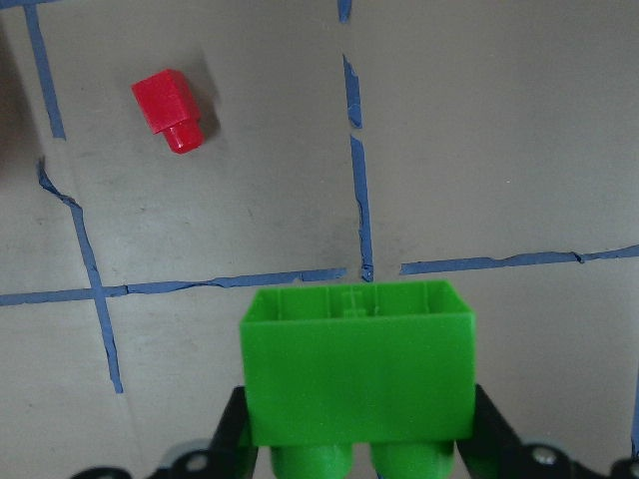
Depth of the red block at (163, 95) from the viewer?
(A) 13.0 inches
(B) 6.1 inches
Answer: A
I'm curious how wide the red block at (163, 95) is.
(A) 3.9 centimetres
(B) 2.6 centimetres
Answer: A
